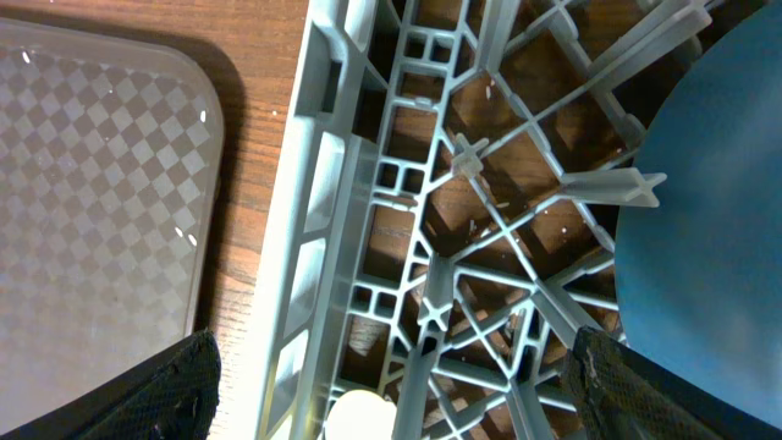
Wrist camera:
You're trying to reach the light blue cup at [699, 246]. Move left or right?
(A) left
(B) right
(B)
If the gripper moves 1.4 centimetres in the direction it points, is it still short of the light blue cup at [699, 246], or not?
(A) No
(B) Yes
(B)
